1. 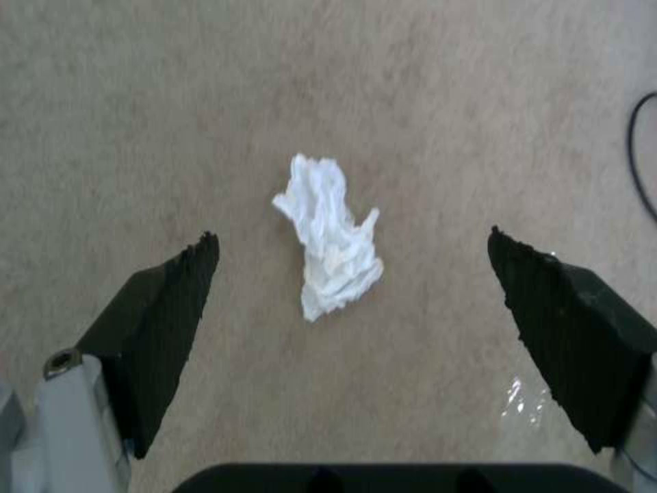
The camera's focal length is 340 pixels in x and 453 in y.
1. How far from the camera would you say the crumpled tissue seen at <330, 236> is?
30.0 cm
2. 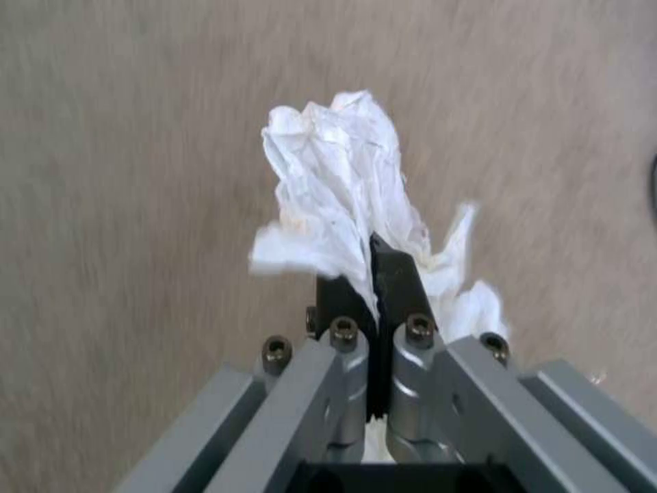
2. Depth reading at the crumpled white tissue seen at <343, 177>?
14.0 cm
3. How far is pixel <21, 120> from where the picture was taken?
19.7 cm
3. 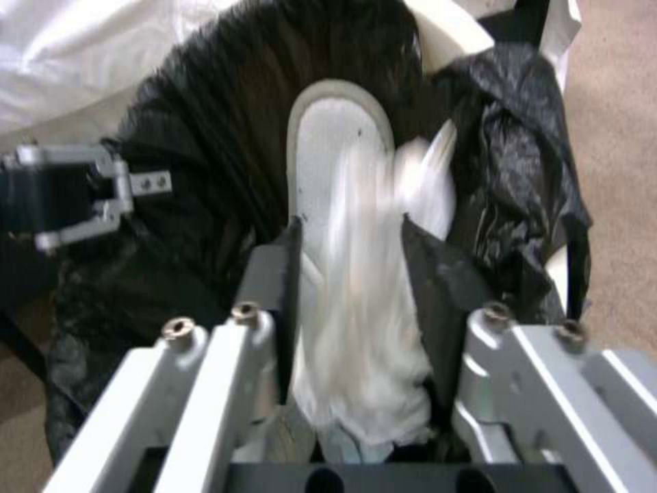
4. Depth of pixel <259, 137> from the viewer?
25.7 cm
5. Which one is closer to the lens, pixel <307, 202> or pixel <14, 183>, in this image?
pixel <14, 183>
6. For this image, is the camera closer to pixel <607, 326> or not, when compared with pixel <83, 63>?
no
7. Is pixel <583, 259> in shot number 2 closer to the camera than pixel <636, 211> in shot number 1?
yes
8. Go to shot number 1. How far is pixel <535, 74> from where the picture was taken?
44.8 cm
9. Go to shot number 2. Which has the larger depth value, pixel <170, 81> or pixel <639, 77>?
pixel <639, 77>
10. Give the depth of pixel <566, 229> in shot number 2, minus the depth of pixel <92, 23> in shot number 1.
5.3 cm
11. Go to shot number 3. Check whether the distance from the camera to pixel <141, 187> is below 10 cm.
no
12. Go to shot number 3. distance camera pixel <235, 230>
27.0 cm
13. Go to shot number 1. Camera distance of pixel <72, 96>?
26.9 cm
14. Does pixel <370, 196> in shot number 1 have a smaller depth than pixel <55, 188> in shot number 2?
no
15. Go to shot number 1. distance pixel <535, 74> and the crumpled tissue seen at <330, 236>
35.4 cm
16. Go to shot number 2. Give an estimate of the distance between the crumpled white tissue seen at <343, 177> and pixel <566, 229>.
30.5 cm
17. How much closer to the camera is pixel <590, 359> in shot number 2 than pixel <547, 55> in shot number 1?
15.8 cm
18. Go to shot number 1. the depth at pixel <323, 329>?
30.5 cm
